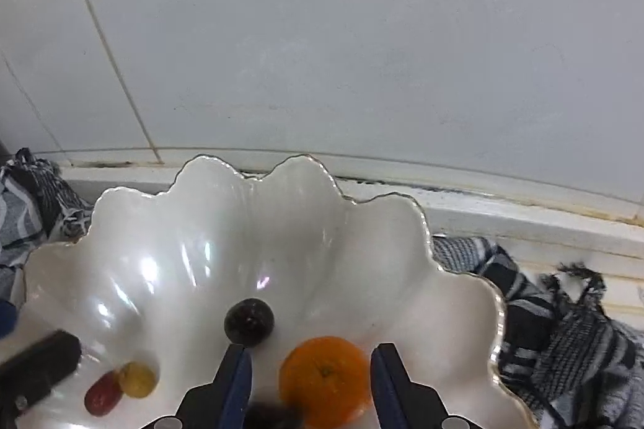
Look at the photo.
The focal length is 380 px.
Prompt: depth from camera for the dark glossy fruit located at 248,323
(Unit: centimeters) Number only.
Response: 20.4

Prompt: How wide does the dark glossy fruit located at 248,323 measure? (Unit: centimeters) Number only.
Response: 3.0

